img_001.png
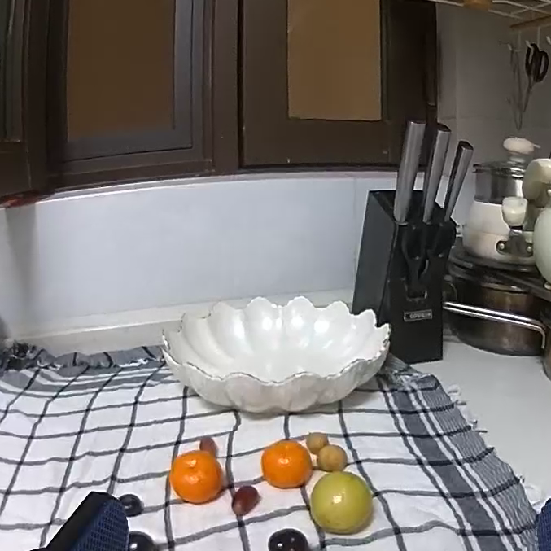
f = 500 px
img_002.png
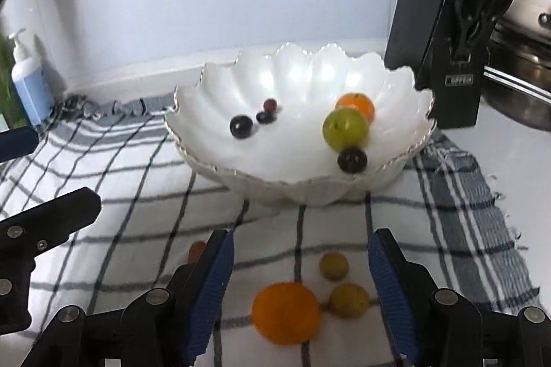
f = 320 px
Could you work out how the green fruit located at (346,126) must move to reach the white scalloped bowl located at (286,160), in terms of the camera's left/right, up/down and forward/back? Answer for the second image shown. 0.061 m left / 0.035 m down / 0.022 m forward.
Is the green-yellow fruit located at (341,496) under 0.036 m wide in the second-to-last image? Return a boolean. False
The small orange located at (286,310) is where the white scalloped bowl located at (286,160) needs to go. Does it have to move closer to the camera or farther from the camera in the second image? Closer.
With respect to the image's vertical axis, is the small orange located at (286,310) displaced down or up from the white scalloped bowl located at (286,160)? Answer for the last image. Down.
